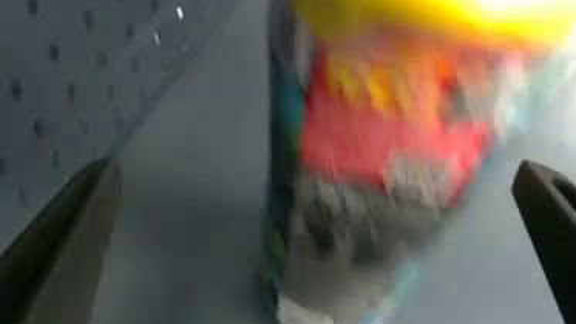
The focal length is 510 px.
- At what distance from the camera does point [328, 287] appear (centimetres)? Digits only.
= 18.3
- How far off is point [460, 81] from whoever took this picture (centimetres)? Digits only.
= 10.0
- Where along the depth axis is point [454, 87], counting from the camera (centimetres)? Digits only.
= 10.2
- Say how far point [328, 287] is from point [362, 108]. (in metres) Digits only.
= 0.092
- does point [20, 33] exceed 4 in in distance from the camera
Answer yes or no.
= Yes.
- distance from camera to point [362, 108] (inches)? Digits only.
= 4.4
